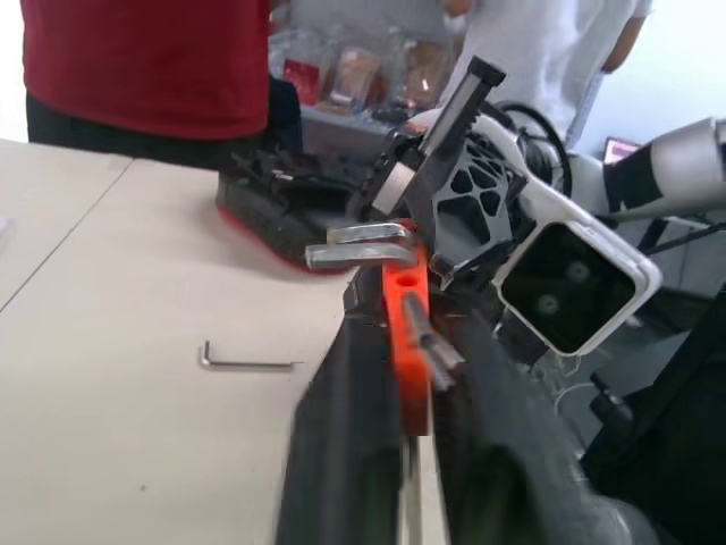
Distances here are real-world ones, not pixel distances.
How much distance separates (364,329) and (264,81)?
0.810m

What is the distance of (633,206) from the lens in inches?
12.37

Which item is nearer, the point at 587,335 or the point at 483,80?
the point at 483,80

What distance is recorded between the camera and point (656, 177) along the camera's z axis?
0.989ft

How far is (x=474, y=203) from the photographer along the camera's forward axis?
0.477ft

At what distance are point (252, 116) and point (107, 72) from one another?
0.741ft

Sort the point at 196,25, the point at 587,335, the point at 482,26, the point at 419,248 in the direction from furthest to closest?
the point at 482,26
the point at 196,25
the point at 587,335
the point at 419,248

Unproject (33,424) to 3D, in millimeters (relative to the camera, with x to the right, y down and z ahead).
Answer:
(-182, 82, 245)

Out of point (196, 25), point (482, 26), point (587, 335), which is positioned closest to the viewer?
point (587, 335)

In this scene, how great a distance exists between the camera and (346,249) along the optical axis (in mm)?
87

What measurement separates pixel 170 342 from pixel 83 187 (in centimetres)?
29.9

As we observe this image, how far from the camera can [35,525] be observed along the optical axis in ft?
0.666

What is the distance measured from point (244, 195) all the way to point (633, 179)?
356 mm

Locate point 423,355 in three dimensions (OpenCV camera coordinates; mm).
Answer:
(9, 12, 70)

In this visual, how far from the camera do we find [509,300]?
0.582 feet

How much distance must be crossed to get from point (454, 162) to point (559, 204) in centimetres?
6.2

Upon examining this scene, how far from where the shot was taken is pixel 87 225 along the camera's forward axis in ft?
1.438

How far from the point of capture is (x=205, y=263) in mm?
431

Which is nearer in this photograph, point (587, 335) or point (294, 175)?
point (587, 335)

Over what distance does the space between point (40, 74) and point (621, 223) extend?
0.804 m

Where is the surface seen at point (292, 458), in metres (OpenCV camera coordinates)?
(-0.010, 0.025, 0.061)

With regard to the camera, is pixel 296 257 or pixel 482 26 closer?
pixel 296 257

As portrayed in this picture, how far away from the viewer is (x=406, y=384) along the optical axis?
0.071m
